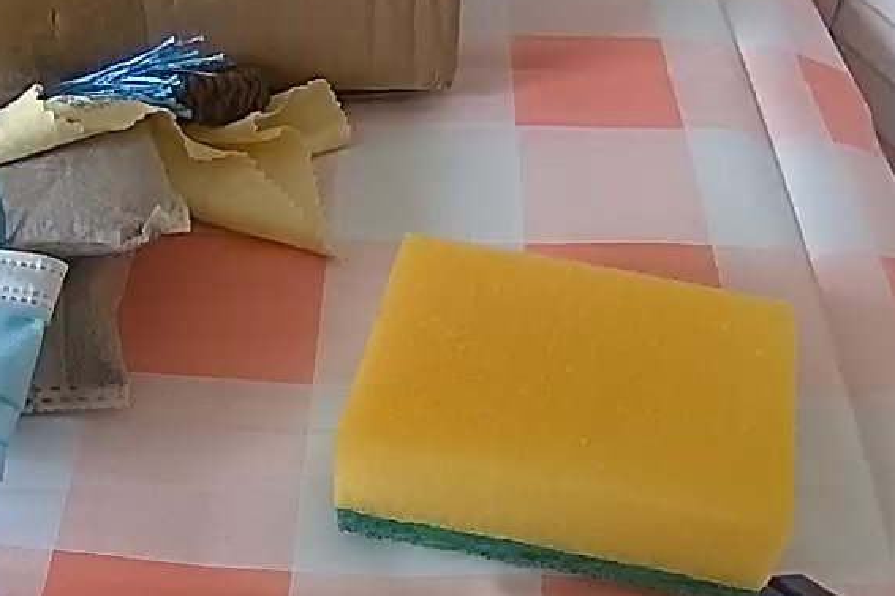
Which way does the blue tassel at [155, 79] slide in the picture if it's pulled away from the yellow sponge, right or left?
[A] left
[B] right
A
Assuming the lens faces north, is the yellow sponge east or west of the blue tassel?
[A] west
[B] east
B
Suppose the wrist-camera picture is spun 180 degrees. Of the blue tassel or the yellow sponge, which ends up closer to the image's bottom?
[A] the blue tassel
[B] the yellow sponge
A
